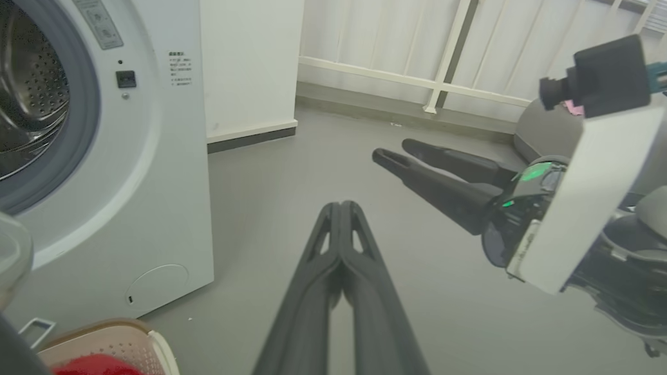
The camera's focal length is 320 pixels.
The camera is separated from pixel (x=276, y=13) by 113.2 cm.
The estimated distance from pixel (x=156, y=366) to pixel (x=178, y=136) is 35.8 cm.
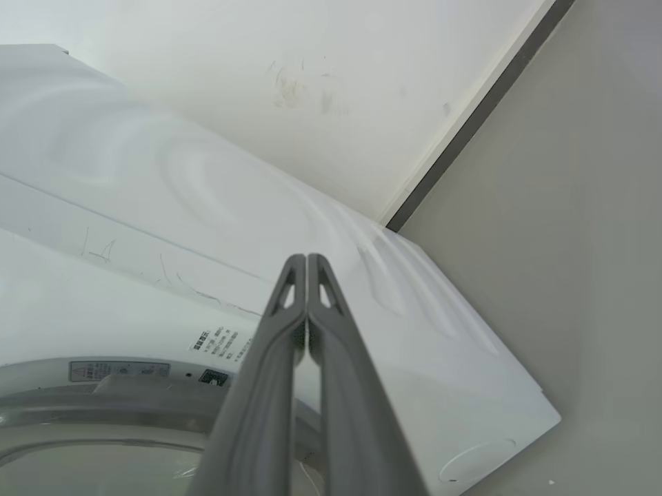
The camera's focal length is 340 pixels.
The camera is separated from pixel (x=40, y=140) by 25.9 cm.
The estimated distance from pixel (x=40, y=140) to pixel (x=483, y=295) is 72.4 cm.
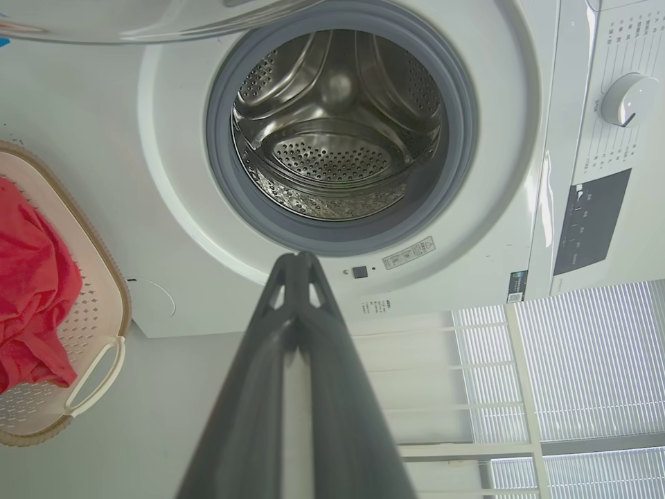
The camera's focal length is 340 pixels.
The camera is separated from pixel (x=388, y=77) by 69.6 cm.
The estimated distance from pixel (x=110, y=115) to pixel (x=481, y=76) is 44.1 cm.
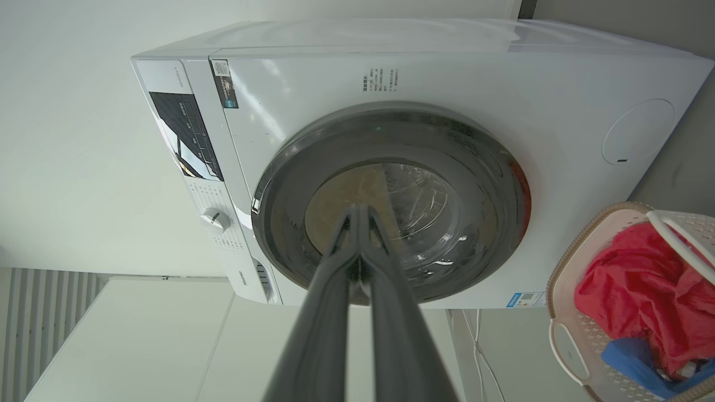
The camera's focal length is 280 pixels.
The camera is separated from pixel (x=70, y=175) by 109.3 cm.
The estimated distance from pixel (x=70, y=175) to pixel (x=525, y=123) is 158.3 cm.
